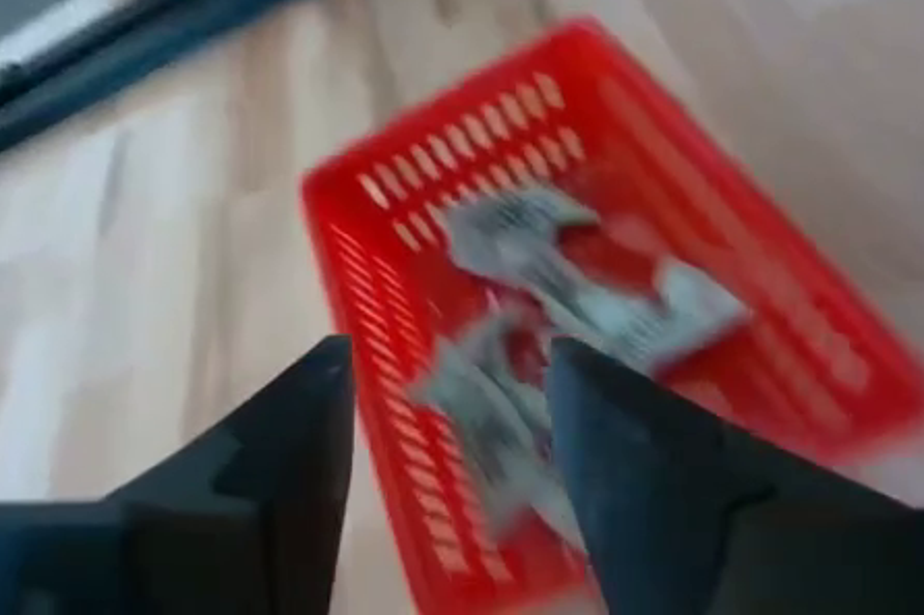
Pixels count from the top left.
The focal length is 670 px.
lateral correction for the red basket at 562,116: right
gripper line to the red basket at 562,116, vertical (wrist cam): 2cm up
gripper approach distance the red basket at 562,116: 14cm
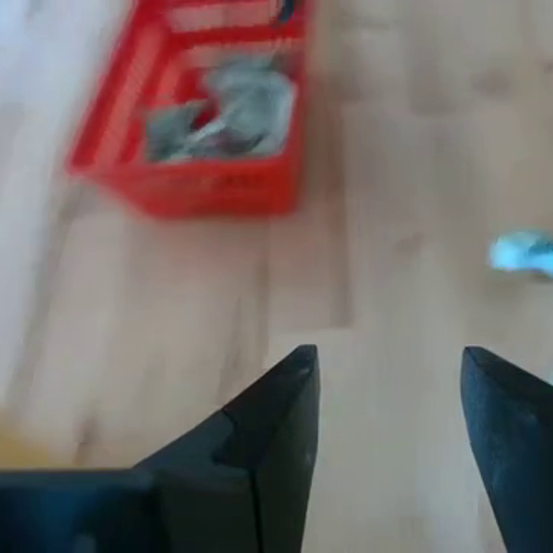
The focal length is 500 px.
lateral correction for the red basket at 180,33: left
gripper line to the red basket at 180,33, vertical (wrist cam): 10cm up
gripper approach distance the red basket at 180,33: 26cm
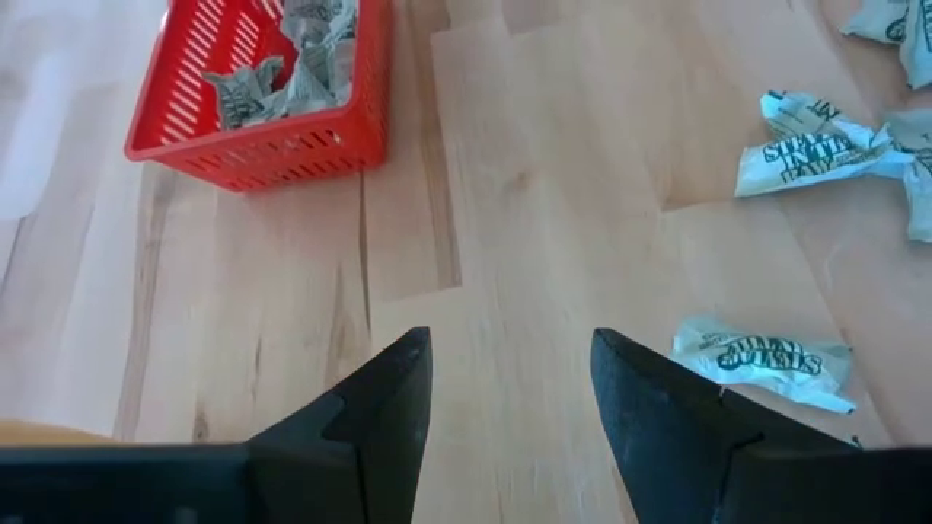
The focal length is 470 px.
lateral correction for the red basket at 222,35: left
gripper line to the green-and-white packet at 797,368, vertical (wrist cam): 3cm down
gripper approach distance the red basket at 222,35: 19cm
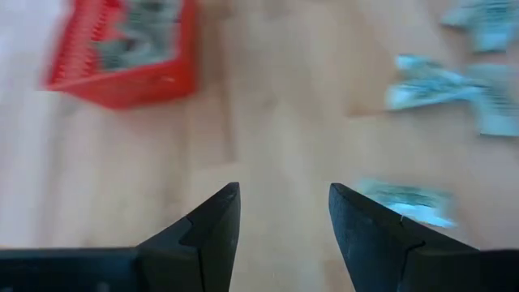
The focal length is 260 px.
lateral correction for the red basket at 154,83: left
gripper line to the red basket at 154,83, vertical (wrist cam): 3cm up
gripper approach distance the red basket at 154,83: 11cm
